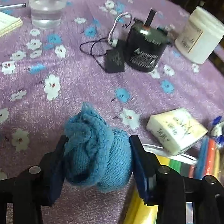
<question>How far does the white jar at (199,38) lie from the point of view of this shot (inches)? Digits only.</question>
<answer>10.5</answer>
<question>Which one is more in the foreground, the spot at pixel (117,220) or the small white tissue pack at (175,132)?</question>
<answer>spot at pixel (117,220)</answer>
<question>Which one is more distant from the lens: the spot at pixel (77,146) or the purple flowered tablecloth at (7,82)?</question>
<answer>purple flowered tablecloth at (7,82)</answer>
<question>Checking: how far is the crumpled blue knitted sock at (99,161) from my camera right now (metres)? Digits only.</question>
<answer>0.093</answer>
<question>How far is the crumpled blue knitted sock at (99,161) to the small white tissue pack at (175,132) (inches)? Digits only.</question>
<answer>3.9</answer>
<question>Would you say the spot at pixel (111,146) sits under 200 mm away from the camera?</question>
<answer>Yes.</answer>
